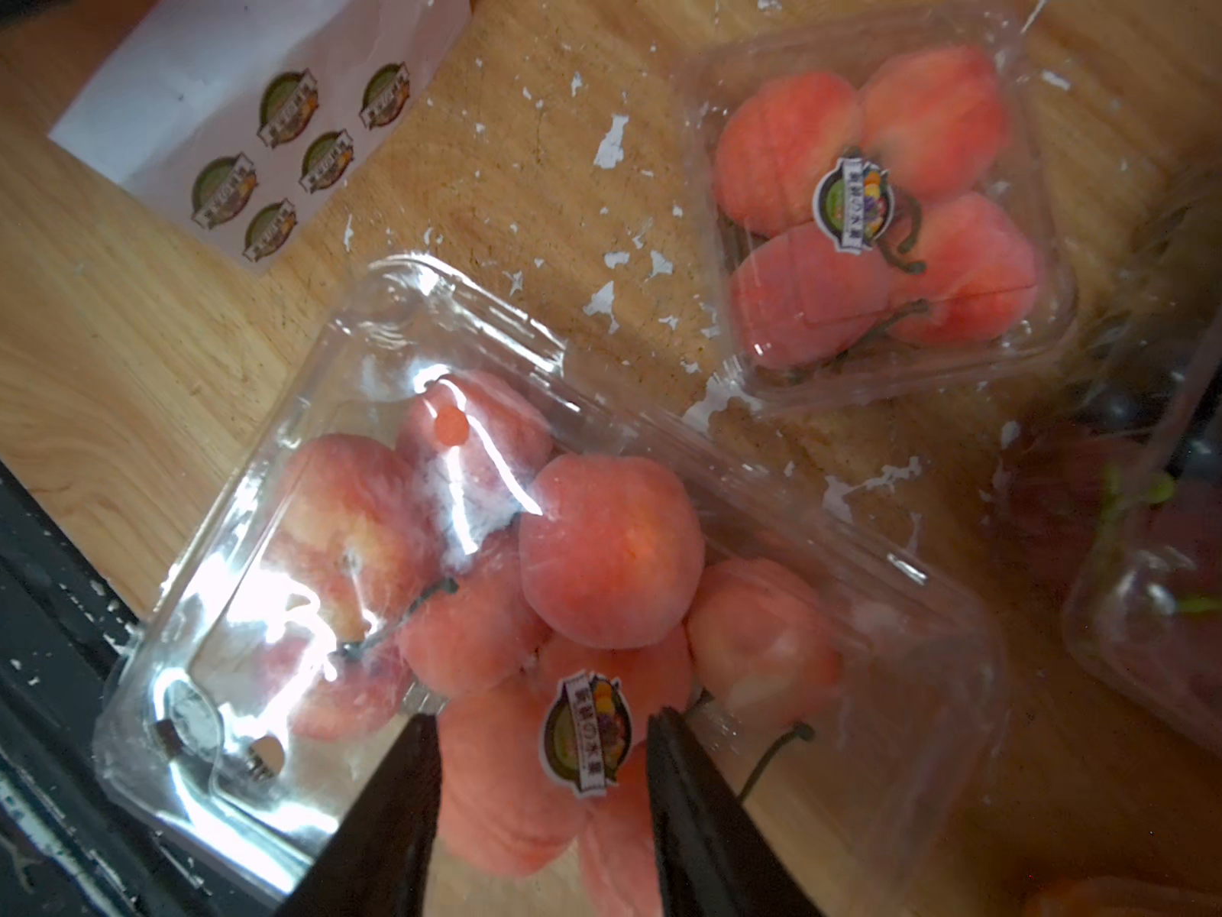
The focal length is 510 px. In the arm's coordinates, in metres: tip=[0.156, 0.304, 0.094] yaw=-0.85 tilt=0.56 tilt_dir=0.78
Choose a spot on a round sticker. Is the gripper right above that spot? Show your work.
Round sticker: pixel (587, 730)
Where the gripper would land: (551, 711)
Gap right in the image ≈ 0.007 m
Gap up in the image ≈ -0.004 m
Image right, in the arm's axes = (cos(yaw), sin(yaw)) = (cos(-0.85), sin(-0.85)) = (0.660, -0.751)
Image up, in the arm's axes = (-sin(yaw), cos(yaw)) = (0.751, 0.660)
Move = gap right × image right + gap up × image up = 0.007 × (0.660, -0.751) + (-0.004) × (0.751, 0.660) = (0.002, -0.008) m
Goal = tip + move = (0.156, 0.304) + (0.002, -0.008) = (0.158, 0.296) m
Distance to move = √(0.002² + (-0.008)²) = 0.008 m
Lined up (within 0.02 m)? 0.008 < 0.02, so yes
